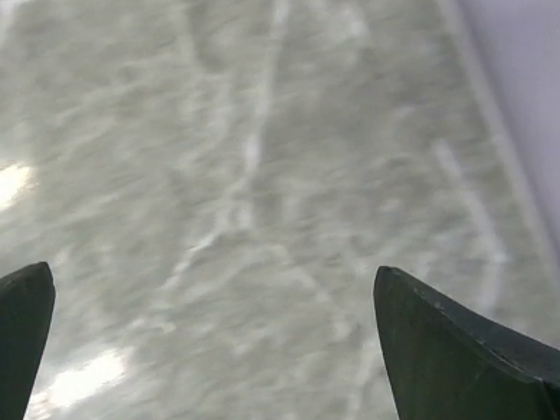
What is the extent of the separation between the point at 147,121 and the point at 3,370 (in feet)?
0.850

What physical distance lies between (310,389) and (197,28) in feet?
0.844

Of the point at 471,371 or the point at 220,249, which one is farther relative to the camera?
the point at 220,249

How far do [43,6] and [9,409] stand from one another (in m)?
0.288

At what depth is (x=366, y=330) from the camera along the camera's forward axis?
40.6 centimetres

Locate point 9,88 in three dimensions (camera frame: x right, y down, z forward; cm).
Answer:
(-16.8, -7.6, 33.7)

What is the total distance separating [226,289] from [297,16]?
0.607ft

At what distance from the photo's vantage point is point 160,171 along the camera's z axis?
36.2 centimetres

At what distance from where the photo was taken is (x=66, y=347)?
0.367 metres

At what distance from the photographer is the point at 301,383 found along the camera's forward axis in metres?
0.402

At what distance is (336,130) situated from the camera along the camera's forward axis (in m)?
0.381

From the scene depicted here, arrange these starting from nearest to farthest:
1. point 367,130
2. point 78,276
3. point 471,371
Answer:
point 471,371 → point 78,276 → point 367,130

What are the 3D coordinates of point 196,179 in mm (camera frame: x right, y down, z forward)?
(-55, -20, 367)

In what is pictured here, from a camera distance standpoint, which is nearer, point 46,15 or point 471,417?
point 471,417

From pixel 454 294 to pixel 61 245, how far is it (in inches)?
10.78

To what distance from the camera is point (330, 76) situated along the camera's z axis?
37.5 centimetres

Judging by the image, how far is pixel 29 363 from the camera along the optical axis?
0.430ft

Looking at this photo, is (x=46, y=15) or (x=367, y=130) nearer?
(x=46, y=15)

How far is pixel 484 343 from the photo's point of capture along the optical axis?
3.72 inches

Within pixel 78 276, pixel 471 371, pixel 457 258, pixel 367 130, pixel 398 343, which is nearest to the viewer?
pixel 471 371

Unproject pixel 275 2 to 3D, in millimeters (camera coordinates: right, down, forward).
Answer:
(-3, -133, 362)

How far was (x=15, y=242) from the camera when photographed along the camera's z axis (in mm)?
351

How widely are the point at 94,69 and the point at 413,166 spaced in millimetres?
220
